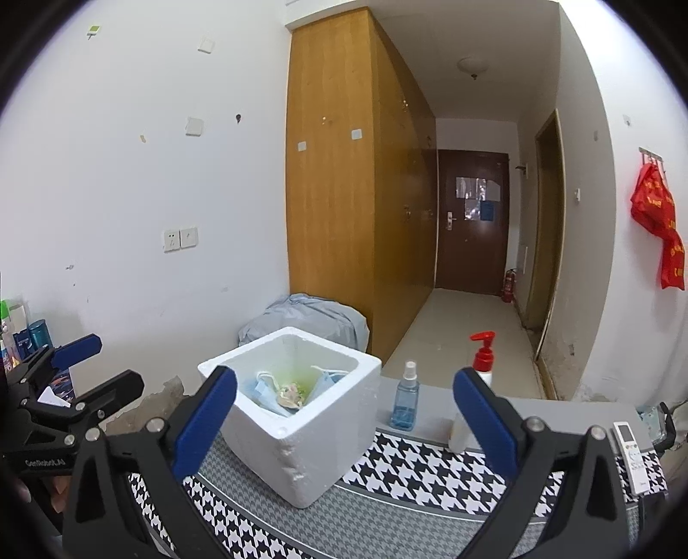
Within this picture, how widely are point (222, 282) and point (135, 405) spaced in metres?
0.759

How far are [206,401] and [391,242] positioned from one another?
1686 millimetres

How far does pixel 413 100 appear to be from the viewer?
1917 millimetres

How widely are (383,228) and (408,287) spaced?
89.1cm

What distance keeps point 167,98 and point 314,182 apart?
976 millimetres

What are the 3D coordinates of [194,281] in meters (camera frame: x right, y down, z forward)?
(-0.696, -0.054, 1.085)

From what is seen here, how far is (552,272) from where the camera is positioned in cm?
203.6

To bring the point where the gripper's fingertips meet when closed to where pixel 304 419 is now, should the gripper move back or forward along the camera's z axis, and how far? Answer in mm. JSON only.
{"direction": "forward", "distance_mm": 99}

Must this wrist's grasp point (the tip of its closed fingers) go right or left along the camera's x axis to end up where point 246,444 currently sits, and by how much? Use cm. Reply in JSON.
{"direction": "left", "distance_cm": 11.9}

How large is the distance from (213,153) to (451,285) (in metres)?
3.497

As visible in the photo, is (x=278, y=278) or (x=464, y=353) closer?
(x=278, y=278)

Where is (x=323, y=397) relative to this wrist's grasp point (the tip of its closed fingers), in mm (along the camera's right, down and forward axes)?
(-23, 74, 132)

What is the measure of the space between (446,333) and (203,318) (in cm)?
208.2

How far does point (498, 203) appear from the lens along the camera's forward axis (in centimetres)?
304.6

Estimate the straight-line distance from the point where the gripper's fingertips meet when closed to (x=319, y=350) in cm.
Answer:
25.3

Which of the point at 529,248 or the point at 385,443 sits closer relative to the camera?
the point at 385,443

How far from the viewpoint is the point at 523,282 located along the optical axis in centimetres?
265.6

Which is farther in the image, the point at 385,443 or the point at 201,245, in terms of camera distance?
the point at 201,245

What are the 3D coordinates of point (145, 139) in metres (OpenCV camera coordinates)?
(-0.808, -0.622, 0.704)

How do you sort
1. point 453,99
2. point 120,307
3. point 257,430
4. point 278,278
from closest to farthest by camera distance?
point 257,430, point 120,307, point 278,278, point 453,99

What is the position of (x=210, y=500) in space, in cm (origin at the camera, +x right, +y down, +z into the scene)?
(-18.5, 28.7, 24.2)

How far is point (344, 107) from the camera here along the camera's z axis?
4.046ft

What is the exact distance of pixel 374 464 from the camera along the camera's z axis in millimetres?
332

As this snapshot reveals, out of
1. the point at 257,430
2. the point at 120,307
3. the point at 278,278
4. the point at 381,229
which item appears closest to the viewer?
the point at 257,430

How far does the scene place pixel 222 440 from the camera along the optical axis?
36.2cm

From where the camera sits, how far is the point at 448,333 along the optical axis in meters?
2.379

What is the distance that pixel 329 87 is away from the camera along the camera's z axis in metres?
1.229
